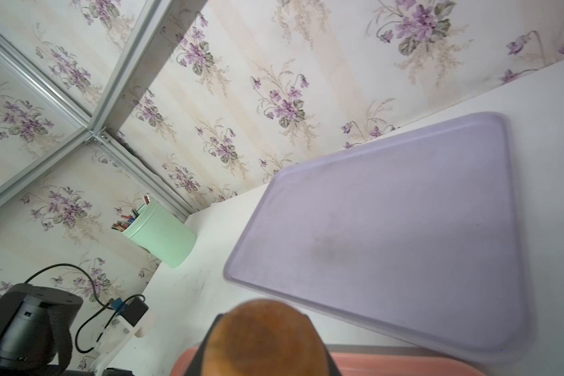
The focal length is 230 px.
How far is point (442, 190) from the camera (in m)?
0.258
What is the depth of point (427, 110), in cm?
37.9
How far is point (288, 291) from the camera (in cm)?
30.8
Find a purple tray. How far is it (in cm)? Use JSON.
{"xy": [380, 236], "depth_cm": 27.2}
